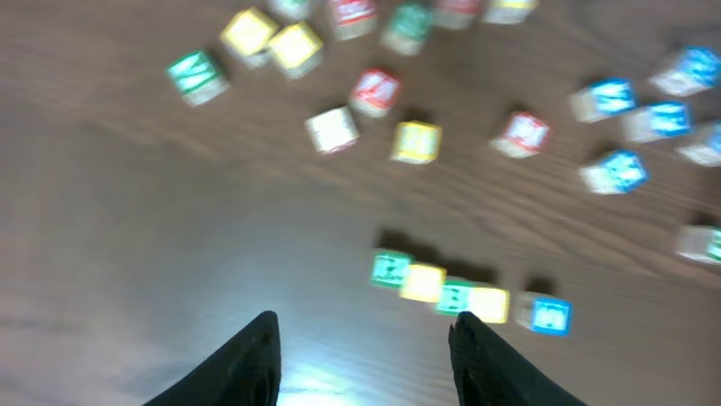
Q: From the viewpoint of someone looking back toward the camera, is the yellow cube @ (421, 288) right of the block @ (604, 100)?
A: Yes
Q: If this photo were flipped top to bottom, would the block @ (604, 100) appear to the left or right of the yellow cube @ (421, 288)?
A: Right
